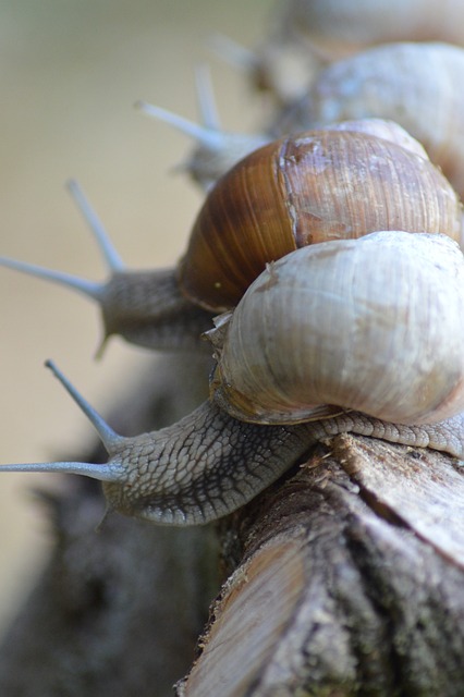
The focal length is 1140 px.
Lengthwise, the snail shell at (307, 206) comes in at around 0.039 metres.
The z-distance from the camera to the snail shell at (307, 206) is 0.163 metres.
